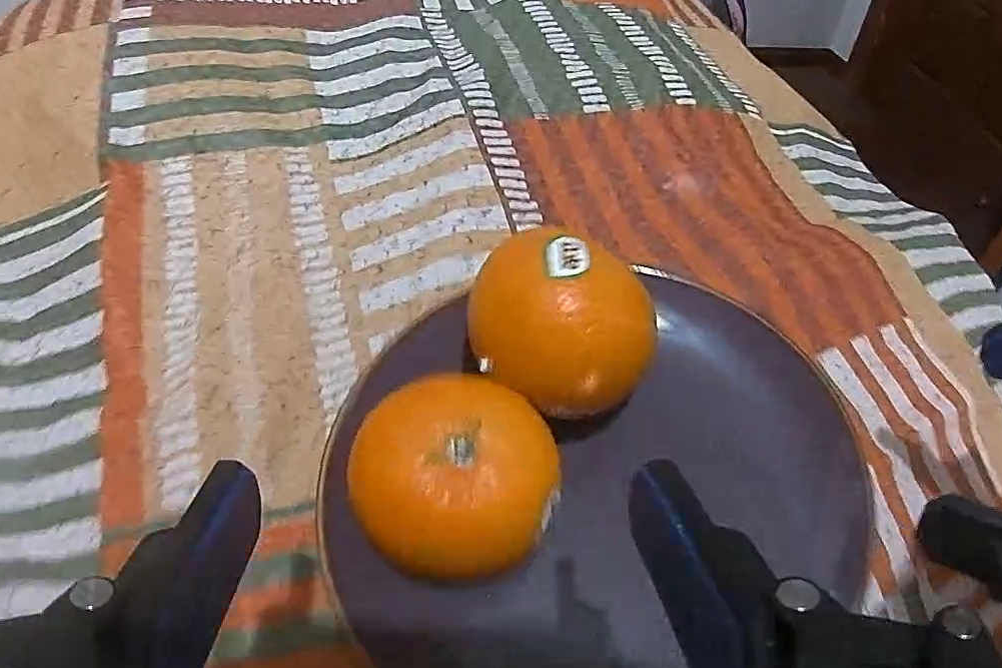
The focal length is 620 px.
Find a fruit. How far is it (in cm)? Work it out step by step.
Pixel: (453, 470)
Opposite edges: (346, 476), (559, 476)
Size in pixels = 559 - 346 = 213 px
Real size ≈ 6.1 cm
Distance from the camera = focal length · real size / size in pixels = 620 · 6.1 / 213 = 17.8 cm
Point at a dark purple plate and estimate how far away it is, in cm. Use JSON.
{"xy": [571, 642], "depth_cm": 17.1}
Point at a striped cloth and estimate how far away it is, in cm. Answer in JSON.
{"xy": [131, 253], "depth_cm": 26.0}
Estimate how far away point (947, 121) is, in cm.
137.0
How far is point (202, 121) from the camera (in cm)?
29.9
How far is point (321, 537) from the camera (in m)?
0.18
